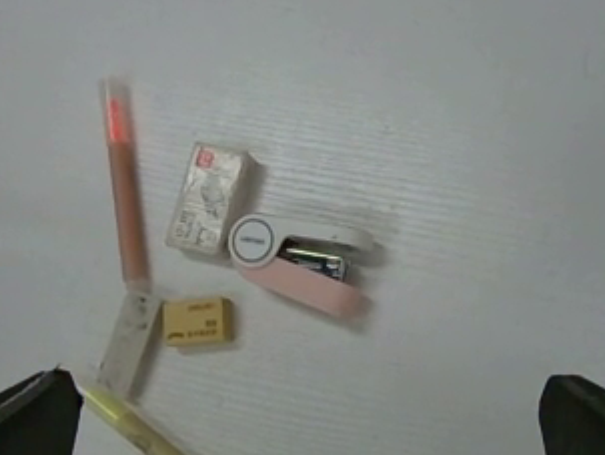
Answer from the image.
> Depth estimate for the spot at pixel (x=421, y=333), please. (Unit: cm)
36.1 centimeters
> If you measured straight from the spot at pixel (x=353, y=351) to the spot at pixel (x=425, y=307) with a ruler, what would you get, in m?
0.040 meters
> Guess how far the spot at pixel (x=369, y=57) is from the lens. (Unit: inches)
15.7 inches
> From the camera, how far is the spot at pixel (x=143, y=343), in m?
0.393 meters
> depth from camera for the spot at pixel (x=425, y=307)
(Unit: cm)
36.3 centimeters
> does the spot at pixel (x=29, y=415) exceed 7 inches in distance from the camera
No
